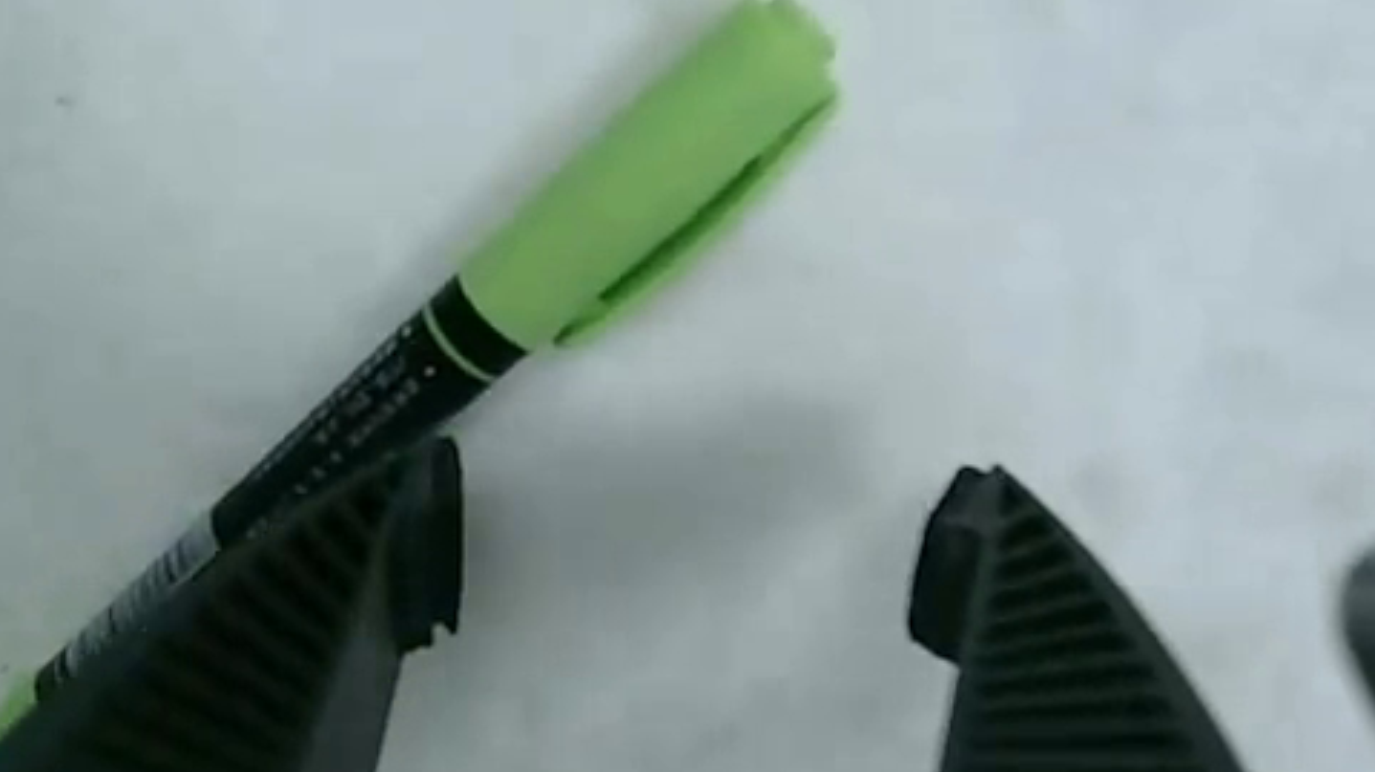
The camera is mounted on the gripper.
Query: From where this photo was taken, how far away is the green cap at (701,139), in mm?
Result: 125mm
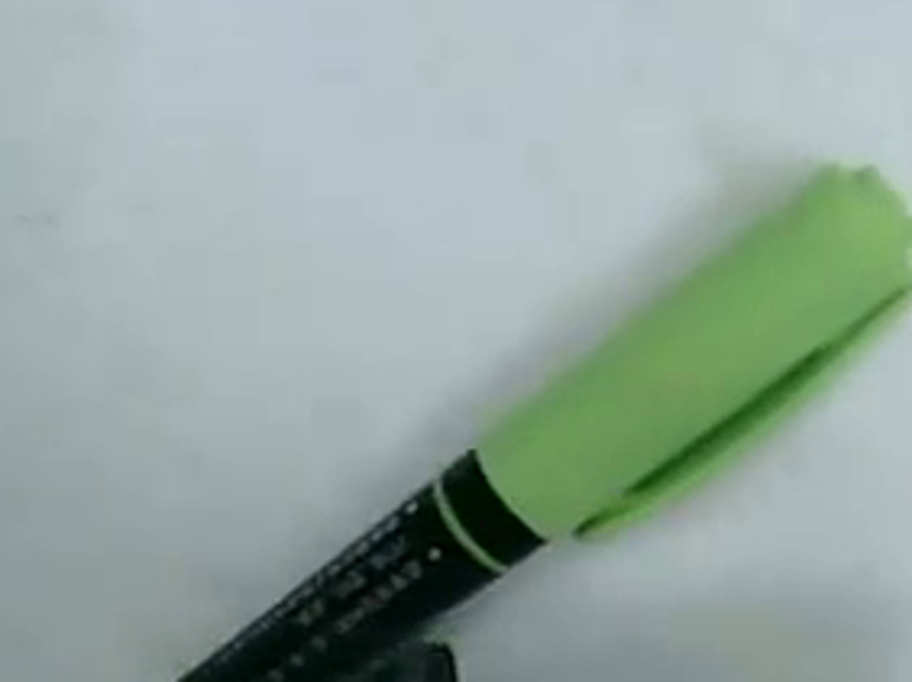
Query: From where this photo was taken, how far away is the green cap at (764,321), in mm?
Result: 126mm
